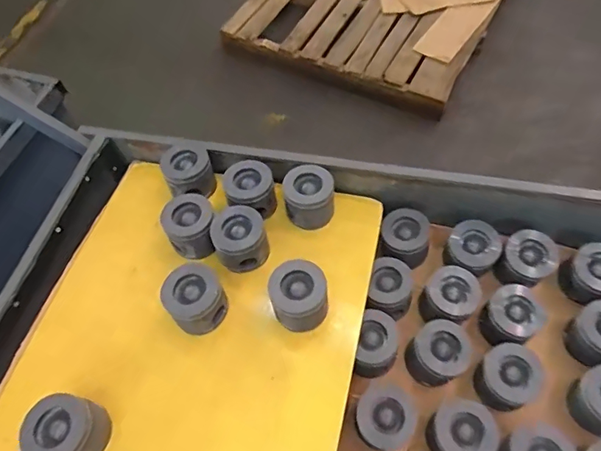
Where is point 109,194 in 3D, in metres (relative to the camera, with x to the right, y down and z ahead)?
(-0.358, -0.058, 0.869)

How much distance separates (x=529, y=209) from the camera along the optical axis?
0.748m

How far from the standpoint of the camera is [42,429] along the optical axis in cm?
58.8

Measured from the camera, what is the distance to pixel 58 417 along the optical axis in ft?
1.969

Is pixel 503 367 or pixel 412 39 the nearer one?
pixel 503 367

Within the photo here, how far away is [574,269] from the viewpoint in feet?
2.464

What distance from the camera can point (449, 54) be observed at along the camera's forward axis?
1678mm

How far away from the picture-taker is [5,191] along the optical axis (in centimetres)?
92.9

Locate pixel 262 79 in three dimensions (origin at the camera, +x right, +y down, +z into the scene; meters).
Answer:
(-0.162, -0.629, 1.989)

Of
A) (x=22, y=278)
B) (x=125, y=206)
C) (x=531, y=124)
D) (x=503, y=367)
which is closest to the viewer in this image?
(x=503, y=367)

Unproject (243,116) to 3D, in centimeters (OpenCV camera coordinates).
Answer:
(-25.1, -47.8, 203.0)

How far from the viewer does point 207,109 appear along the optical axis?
1980 mm

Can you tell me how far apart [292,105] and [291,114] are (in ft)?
0.130

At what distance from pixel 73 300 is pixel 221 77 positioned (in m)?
1.416

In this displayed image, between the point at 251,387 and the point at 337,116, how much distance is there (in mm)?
1487

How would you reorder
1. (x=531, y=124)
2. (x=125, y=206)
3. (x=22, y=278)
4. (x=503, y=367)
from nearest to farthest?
(x=503, y=367) < (x=22, y=278) < (x=125, y=206) < (x=531, y=124)

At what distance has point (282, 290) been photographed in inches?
26.33

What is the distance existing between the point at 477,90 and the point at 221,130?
41.68 inches

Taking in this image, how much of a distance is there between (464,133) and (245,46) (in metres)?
0.923

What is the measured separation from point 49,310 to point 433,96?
137.1cm

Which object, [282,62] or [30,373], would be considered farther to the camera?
[282,62]

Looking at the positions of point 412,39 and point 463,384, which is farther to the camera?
point 412,39

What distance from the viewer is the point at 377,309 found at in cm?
71.7
